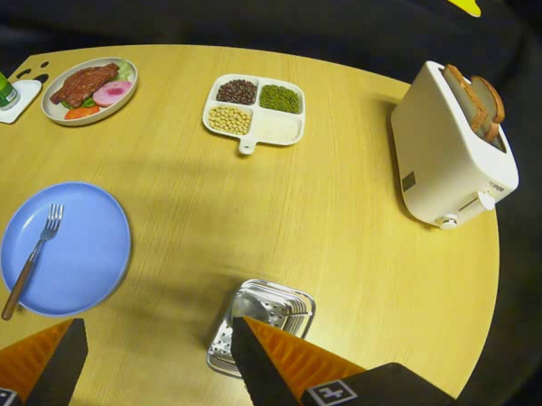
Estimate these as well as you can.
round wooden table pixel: (x=298, y=209)
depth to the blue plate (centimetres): 30.9
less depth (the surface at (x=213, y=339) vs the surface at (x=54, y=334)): surface at (x=54, y=334)
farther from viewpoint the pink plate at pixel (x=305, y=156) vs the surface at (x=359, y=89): no pink plate in this image
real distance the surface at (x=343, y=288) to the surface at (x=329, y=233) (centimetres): 8.2
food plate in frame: yes
